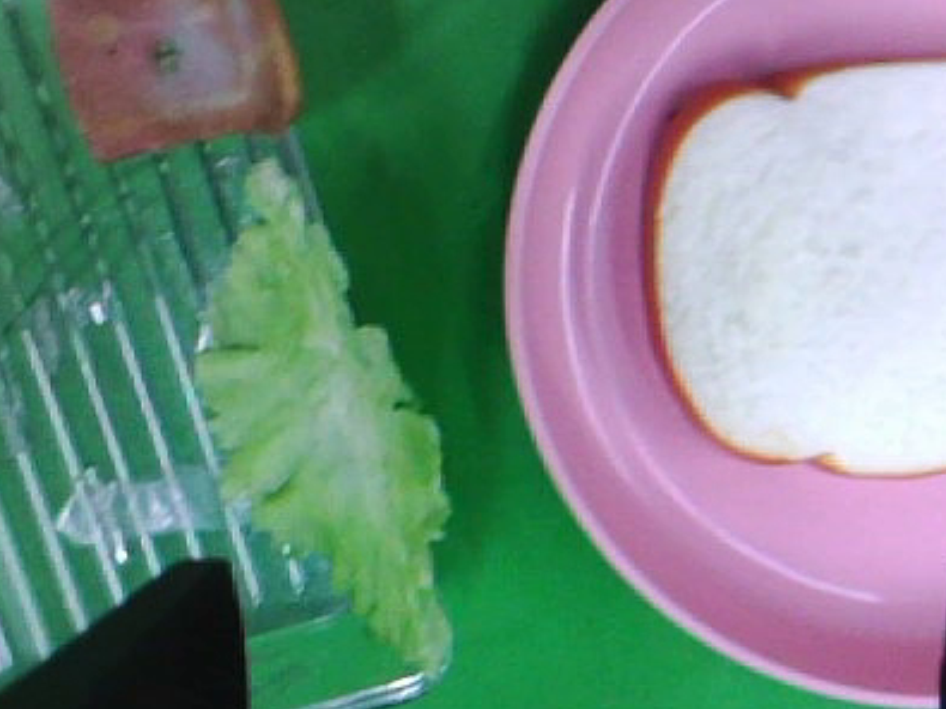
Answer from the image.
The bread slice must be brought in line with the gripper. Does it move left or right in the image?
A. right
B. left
B.
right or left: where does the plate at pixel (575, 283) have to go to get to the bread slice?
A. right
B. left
A.
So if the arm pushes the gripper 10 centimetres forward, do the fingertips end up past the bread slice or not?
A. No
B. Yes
A.
